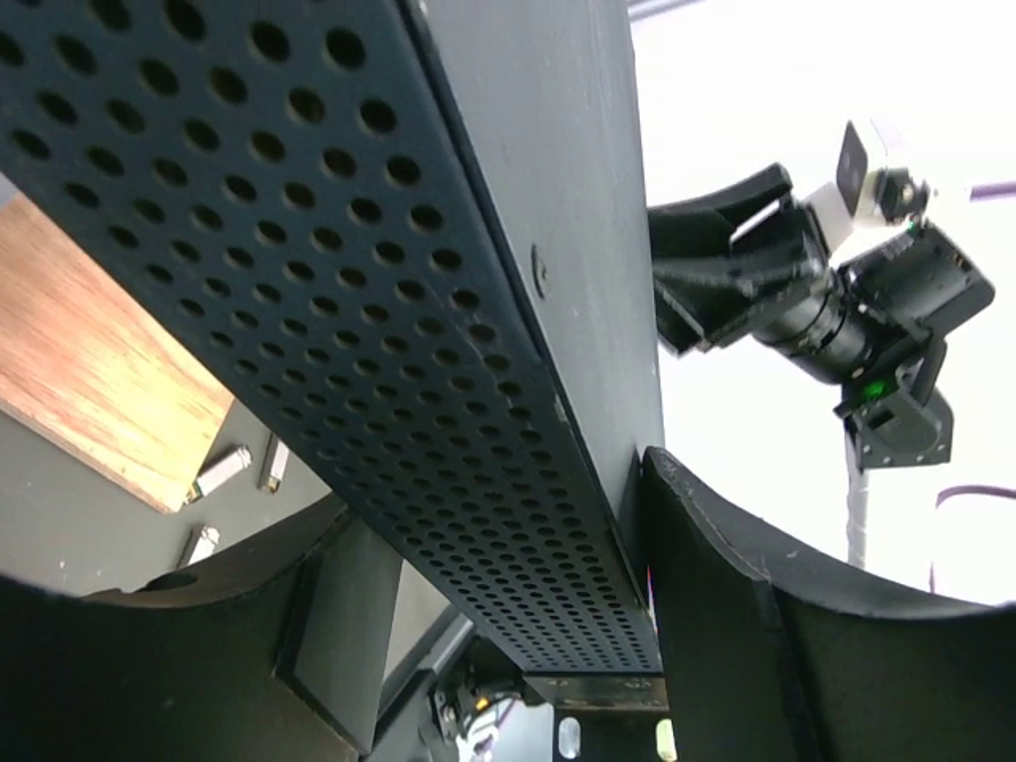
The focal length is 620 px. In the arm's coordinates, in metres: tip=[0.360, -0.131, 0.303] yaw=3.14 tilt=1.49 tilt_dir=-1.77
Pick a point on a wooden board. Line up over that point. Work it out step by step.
Wooden board: pixel (92, 373)
Where the gripper would land: (520, 461)
Offset right in the picture ≈ 0.049 m (as if seen from straight overhead; perspective puts the point's pixel left of the landing spot)
Offset up in the picture ≈ 0.108 m
Picture right, in the arm's axes = (cos(yaw), sin(yaw)) = (cos(3.14), sin(3.14)) = (-1.000, 0.002)
Picture up, in the arm's axes = (-sin(yaw), cos(yaw)) = (-0.002, -1.000)
Move = offset right × picture right + offset up × picture up = 0.049 × (-1.000, 0.002) + 0.108 × (-0.002, -1.000) = (-0.049, -0.108) m
Target = tip + move = (0.360, -0.131) + (-0.049, -0.108) = (0.311, -0.239) m
Distance to move = √((-0.049)² + (-0.108)²) = 0.119 m
Lined up to begin with (within 0.02 m)? 0.119 ≥ 0.02, so no
